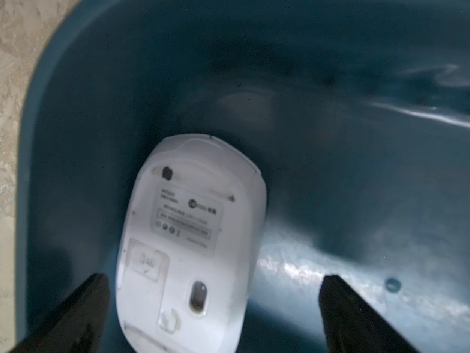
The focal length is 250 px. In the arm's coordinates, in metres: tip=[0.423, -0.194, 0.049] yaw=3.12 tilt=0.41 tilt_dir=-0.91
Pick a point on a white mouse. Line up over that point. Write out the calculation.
White mouse: at (192, 249)
Going straight down, the gripper lands at: (217, 286)
Error right in the picture ≈ -0.007 m
Error up in the picture ≈ 0.017 m
Picture right, in the arm's axes = (cos(yaw), sin(yaw)) = (cos(3.12), sin(3.12)) = (-1.000, 0.022)
Picture up, in the arm's axes = (-sin(yaw), cos(yaw)) = (-0.022, -1.000)
Move = error right · picture right + error up · picture up = -0.007 · (-1.000, 0.022) + 0.017 · (-0.022, -1.000) = (0.007, -0.017) m
New position = tip + move = (0.423, -0.194) + (0.007, -0.017) = (0.430, -0.211) m
Length of the move = √(0.007² + (-0.017)²) = 0.018 m
Lined up before the move (within 0.02 m)? 0.018 < 0.02, so yes
